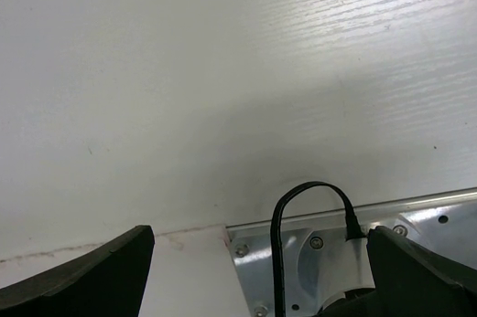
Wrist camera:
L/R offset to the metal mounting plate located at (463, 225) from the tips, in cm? Maybe 12.8 cm right.
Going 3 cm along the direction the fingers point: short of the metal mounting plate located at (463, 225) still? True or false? true
